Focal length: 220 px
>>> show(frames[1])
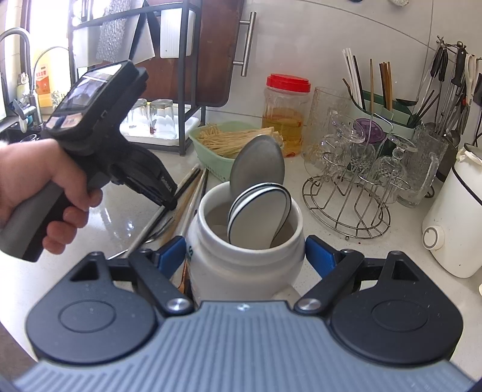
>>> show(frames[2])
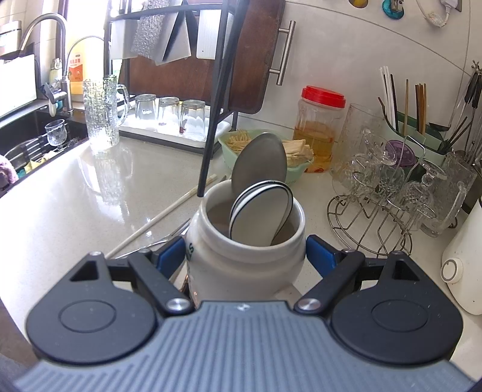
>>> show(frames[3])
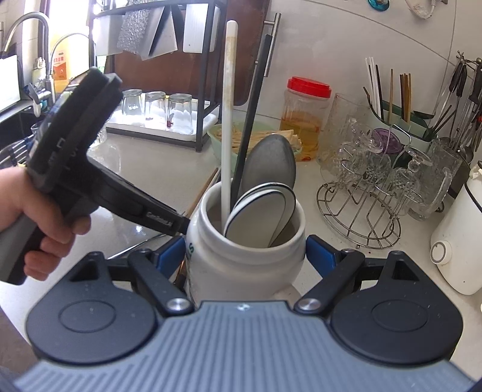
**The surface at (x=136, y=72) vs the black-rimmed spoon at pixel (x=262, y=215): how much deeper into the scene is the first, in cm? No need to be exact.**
34 centimetres

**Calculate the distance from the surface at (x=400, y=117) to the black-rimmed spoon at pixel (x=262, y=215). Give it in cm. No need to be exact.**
46 centimetres

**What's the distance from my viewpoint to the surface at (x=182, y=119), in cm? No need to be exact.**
47 centimetres

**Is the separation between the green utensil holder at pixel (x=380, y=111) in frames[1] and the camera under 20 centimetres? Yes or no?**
No

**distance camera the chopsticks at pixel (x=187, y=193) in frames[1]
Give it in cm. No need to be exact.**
34 centimetres

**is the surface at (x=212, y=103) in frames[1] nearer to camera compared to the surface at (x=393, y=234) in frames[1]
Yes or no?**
No

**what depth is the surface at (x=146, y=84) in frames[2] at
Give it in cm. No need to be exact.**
49 centimetres

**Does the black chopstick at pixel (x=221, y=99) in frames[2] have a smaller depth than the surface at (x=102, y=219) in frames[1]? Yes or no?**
No

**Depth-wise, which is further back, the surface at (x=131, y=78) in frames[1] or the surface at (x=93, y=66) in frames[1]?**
The surface at (x=93, y=66) in frames[1]

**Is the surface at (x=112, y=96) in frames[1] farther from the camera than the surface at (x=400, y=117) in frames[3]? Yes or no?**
No

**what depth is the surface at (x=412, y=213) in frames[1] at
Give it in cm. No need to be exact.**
35 centimetres

